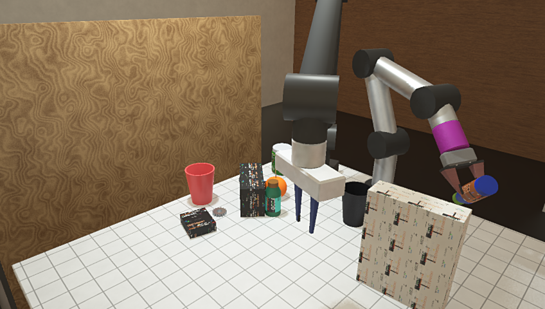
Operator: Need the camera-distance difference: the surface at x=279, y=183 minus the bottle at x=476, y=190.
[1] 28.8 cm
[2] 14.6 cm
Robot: 1
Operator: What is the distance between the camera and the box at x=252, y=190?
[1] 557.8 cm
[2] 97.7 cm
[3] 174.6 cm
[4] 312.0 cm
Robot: 2
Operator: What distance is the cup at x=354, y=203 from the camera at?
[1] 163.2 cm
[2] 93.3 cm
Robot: 2
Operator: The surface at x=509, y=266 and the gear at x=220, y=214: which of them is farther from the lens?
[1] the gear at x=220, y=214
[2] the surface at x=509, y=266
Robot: 1
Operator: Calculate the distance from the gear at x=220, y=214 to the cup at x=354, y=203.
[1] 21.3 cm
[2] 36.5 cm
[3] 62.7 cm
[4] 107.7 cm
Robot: 2
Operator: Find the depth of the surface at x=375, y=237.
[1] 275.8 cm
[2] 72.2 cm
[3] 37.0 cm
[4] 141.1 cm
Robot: 2
